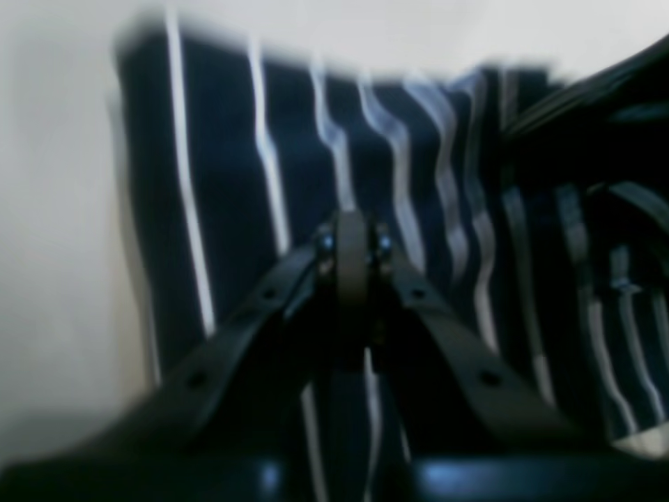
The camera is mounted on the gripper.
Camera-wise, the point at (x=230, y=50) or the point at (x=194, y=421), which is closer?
point at (x=194, y=421)
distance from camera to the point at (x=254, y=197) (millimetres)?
162
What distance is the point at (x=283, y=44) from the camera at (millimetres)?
168
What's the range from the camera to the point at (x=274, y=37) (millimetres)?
167
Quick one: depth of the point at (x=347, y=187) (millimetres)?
172
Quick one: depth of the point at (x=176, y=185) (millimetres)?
153
